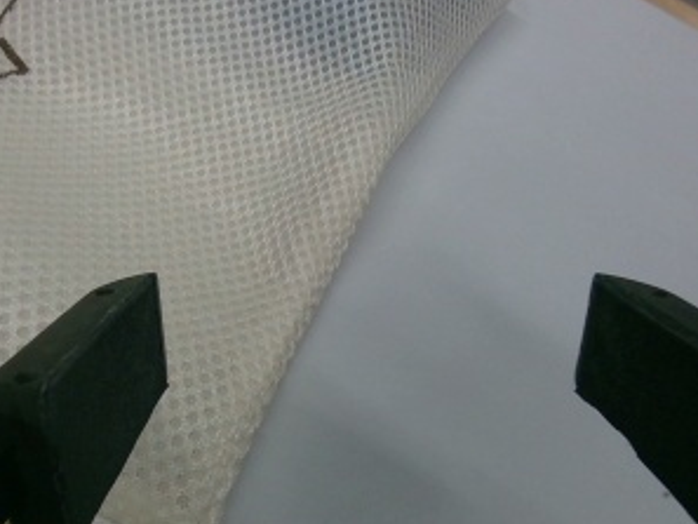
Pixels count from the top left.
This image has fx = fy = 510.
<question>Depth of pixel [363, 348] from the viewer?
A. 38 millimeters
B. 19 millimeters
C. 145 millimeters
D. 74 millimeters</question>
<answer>C</answer>
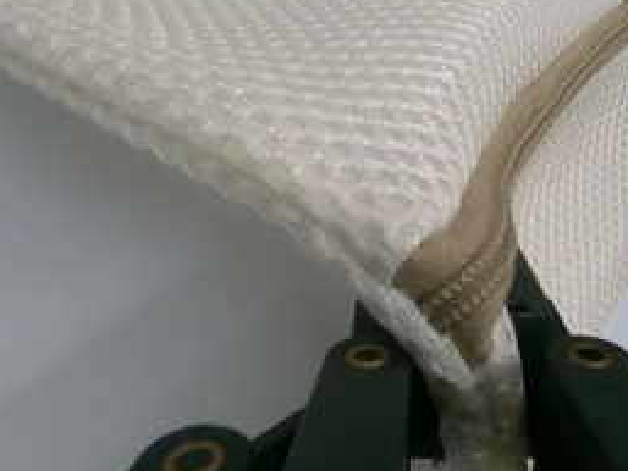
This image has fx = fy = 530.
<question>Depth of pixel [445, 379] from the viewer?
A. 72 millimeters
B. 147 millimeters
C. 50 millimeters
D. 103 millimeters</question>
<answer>A</answer>
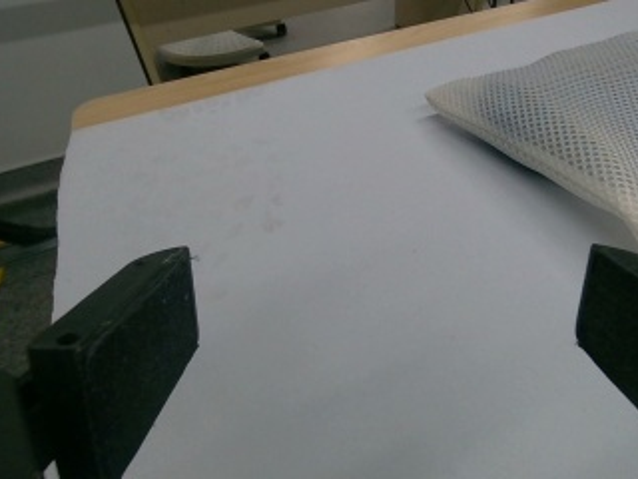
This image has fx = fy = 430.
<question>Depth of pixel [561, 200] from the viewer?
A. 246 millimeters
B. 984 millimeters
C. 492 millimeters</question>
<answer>A</answer>
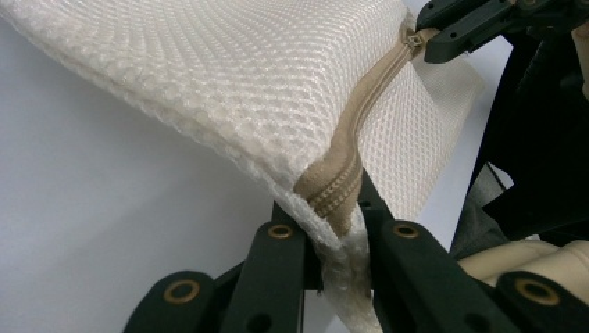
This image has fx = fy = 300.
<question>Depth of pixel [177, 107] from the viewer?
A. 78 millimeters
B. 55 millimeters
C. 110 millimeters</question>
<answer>A</answer>
